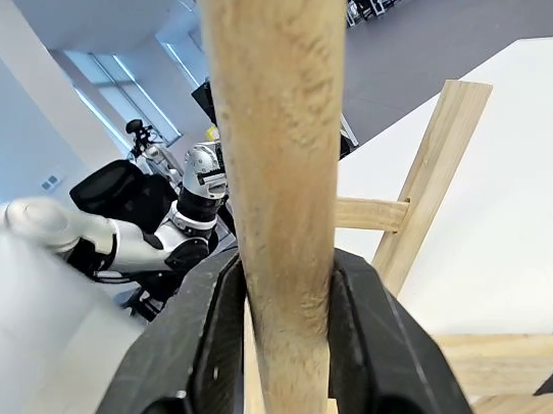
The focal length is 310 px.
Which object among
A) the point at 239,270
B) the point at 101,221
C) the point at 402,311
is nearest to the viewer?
the point at 402,311

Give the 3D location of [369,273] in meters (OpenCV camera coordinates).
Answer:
(0.023, 0.017, 0.074)

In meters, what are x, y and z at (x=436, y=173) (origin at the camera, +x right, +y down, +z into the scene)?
(0.106, -0.022, 0.207)

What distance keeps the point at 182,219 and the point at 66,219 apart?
0.506 ft

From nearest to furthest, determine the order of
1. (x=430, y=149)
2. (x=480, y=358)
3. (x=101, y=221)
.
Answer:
1. (x=480, y=358)
2. (x=430, y=149)
3. (x=101, y=221)

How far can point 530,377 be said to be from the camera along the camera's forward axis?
5.25 inches

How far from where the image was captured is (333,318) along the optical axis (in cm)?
7.7

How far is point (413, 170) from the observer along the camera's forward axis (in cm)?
21.9

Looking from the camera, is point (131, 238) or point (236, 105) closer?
point (236, 105)

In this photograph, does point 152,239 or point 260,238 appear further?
point 152,239

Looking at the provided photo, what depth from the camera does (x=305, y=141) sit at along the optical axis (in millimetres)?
63

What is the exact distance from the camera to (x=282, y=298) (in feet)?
0.250

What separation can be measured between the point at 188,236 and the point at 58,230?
0.175 m

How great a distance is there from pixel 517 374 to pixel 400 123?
60.0 cm

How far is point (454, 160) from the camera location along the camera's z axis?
0.206 metres

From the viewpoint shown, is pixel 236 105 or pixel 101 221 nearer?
pixel 236 105

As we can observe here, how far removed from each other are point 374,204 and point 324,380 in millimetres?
143

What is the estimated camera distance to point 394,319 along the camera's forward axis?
60mm

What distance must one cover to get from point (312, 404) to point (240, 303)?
0.148 feet

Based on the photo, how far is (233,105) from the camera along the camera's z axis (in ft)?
0.208

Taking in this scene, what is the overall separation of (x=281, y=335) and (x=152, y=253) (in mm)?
432

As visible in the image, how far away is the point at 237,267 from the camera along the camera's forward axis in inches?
3.31

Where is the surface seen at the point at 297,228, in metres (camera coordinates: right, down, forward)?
(0.005, 0.005, 0.068)
